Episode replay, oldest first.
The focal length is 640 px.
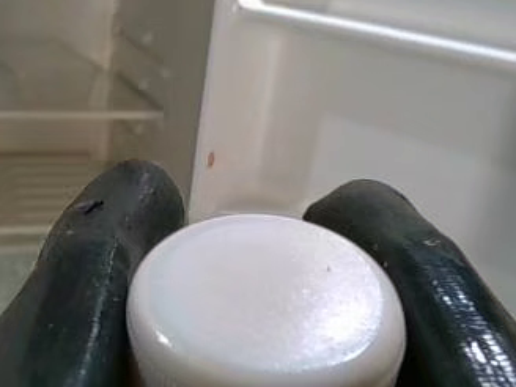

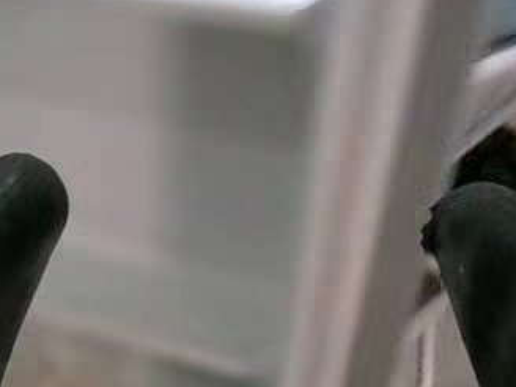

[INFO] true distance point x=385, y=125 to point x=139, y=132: 6.6 in
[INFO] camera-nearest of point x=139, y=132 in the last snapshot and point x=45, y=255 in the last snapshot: point x=45, y=255 in the last snapshot
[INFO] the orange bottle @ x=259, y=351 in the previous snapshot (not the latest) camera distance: 2.4 in
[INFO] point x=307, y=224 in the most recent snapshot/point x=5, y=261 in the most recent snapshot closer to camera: point x=5, y=261 in the most recent snapshot
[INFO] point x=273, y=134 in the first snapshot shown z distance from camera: 24.1 in
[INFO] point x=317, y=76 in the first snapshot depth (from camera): 22.6 in
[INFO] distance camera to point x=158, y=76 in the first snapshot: 30.3 in
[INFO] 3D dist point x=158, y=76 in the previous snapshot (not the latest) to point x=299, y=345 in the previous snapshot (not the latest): 29.1 in
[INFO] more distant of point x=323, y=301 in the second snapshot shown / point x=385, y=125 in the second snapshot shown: point x=323, y=301 in the second snapshot shown
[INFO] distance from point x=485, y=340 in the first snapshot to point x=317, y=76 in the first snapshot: 20.6 in
